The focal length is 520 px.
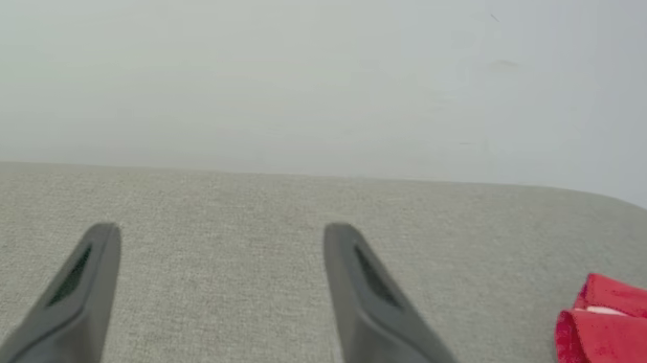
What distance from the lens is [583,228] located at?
0.462 metres

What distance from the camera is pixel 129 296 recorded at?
30.9 cm

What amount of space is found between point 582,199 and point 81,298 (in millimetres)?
530

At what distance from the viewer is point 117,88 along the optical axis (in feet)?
1.971

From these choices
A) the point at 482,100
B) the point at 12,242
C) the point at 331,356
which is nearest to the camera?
the point at 331,356

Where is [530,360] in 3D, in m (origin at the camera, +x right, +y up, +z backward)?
(0.115, -0.102, -0.315)

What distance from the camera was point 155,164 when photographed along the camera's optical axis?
65.2 cm

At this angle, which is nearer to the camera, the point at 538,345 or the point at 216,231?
the point at 538,345

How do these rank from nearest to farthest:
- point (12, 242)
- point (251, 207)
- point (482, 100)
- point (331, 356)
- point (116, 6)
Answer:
point (331, 356) → point (12, 242) → point (251, 207) → point (116, 6) → point (482, 100)

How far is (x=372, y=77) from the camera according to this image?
0.622 meters

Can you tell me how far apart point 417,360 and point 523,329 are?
0.288m

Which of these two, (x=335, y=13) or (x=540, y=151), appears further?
(x=540, y=151)

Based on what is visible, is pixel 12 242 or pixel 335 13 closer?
pixel 12 242

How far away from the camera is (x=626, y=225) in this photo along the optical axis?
0.488 m

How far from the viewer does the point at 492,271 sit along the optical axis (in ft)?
1.267

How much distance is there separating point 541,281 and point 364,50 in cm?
32.6

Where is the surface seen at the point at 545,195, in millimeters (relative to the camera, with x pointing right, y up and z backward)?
(201, -13, -525)

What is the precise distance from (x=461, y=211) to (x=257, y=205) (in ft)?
0.558

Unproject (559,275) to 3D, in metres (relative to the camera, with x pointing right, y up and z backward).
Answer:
(0.162, -0.066, -0.394)

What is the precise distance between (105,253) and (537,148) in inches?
25.84

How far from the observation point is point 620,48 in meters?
0.628

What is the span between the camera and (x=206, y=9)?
56.8 centimetres

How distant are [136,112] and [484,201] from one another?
1.327ft
